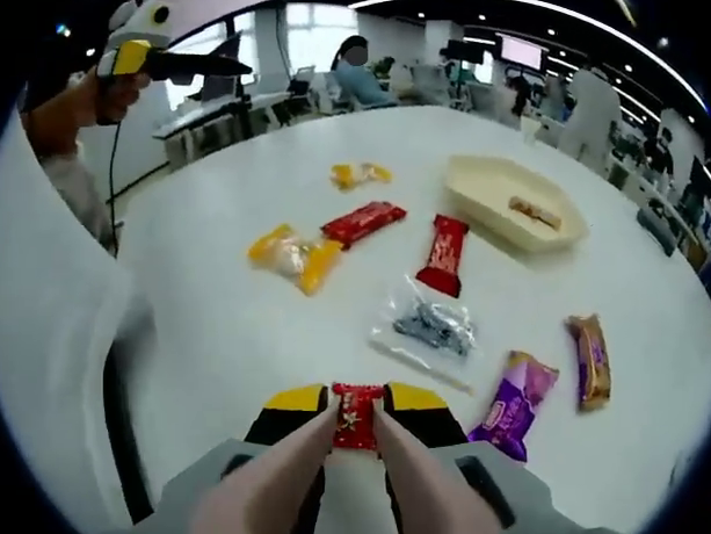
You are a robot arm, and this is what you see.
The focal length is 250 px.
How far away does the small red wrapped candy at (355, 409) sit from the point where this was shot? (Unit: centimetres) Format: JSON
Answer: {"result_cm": 10.4}
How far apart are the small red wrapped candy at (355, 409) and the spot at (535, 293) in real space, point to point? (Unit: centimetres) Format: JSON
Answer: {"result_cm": 18.4}
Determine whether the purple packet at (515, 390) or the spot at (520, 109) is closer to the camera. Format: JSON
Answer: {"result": "purple packet at (515, 390)"}
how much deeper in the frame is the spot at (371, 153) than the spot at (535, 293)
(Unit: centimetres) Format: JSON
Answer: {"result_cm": 21.4}
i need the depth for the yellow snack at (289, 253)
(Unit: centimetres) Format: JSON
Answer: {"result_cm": 19.6}
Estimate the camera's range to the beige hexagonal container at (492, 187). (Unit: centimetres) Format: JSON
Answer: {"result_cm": 30.3}
